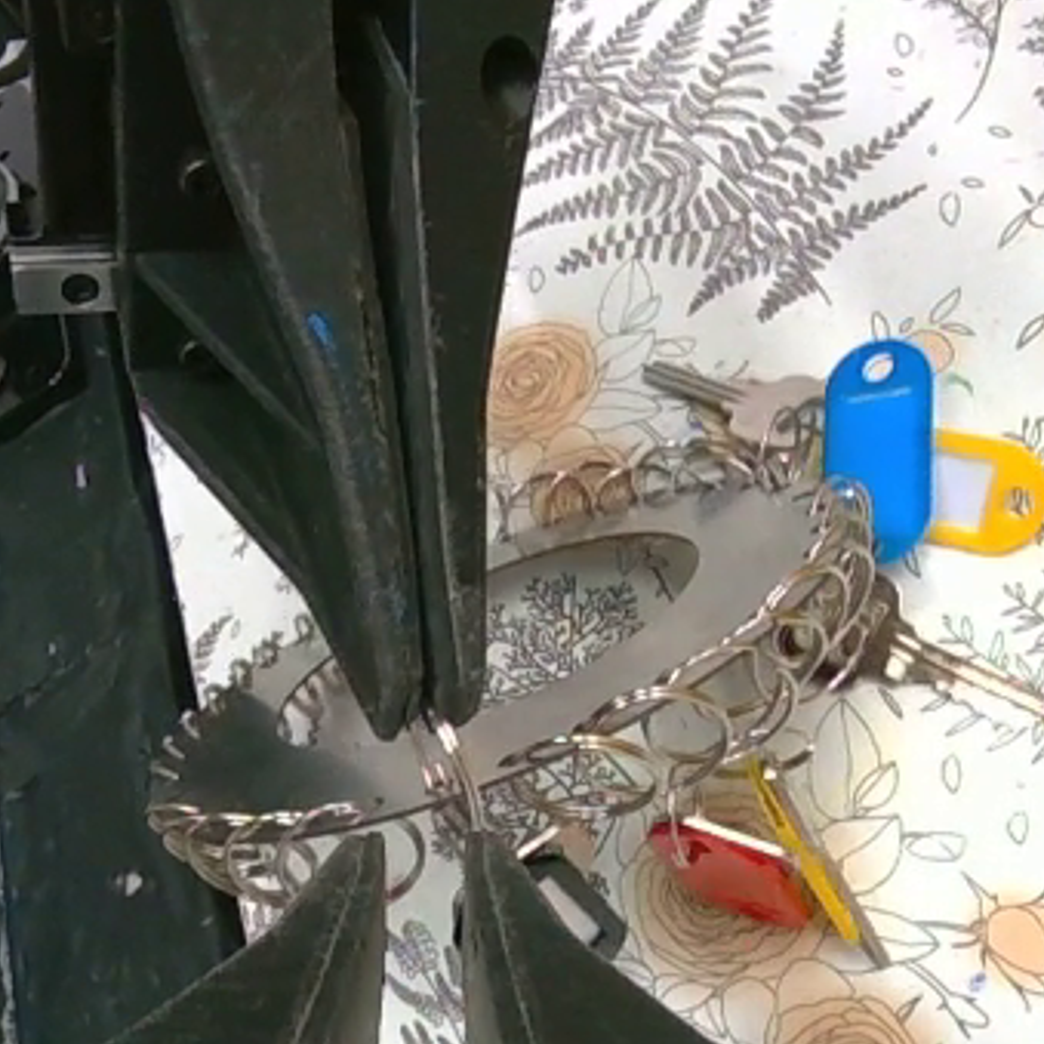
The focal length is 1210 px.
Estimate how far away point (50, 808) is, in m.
0.334
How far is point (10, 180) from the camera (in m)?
0.456
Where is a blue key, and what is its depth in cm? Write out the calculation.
Location: (879, 386)
Opposite edges: (877, 343), (877, 555)
Apparent size = 555 − 343 = 212 px
Actual size ≈ 4.2 cm
Depth = focal length × actual size ÷ apparent size = 1210 × 4.2 ÷ 212 = 24.0 cm
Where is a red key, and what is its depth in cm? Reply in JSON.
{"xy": [743, 876], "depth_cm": 21.5}
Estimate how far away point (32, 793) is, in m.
0.339
